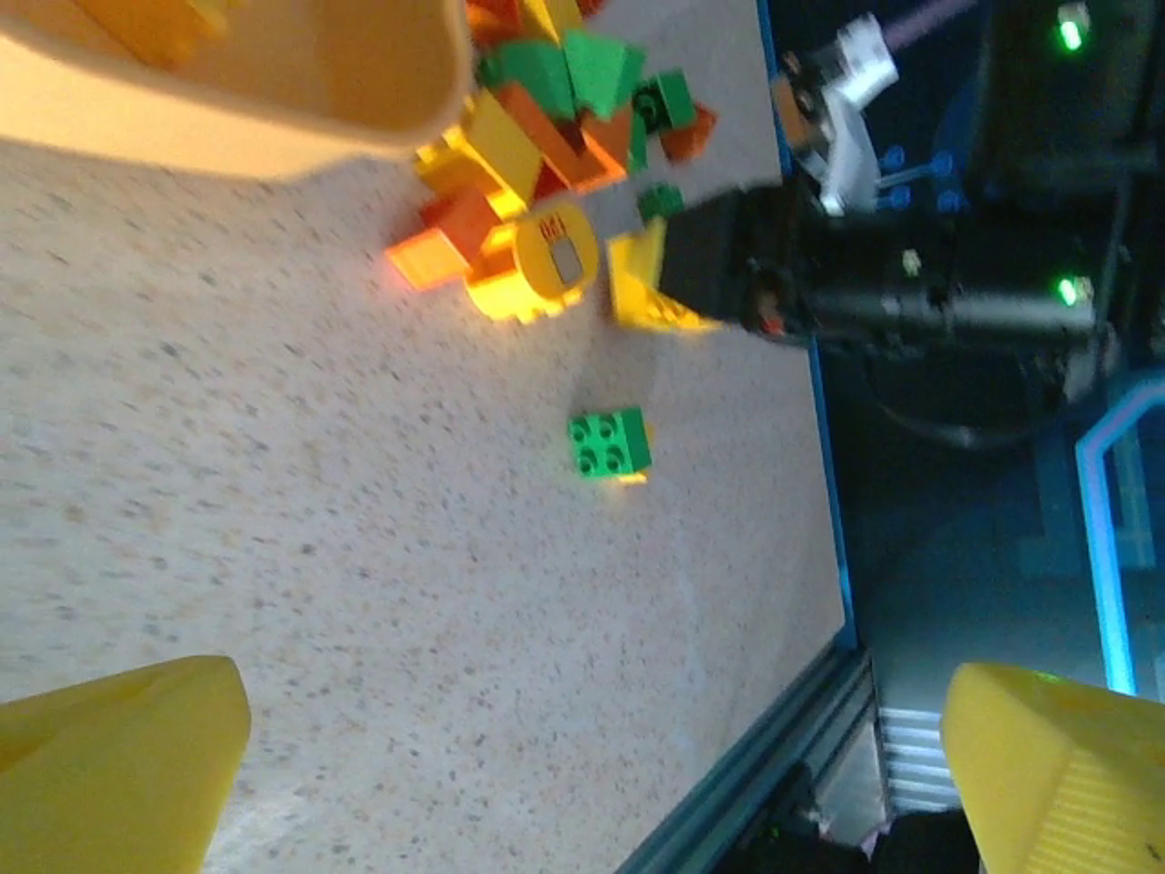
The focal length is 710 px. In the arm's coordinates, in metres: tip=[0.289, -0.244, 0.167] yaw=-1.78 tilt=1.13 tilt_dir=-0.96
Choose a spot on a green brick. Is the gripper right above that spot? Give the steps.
Green brick: at (610, 441)
Going straight down, the gripper lands at: (98, 651)
Offset right in the image ≈ 0.197 m
Offset up in the image ≈ 0.092 m
Image right, in the arm's axes = (cos(yaw), sin(yaw)) = (cos(-1.78), sin(-1.78)) = (-0.208, -0.978)
Image up, in the arm's axes = (-sin(yaw), cos(yaw)) = (0.978, -0.208)
Move = offset right × image right + offset up × image up = 0.197 × (-0.208, -0.978) + 0.092 × (0.978, -0.208) = (0.049, -0.212) m
Target = tip + move = (0.289, -0.244) + (0.049, -0.212) = (0.338, -0.456) m
Distance to move = √(0.049² + (-0.212)²) = 0.218 m
Lined up (within 0.02 m)? 0.218 ≥ 0.02, so no
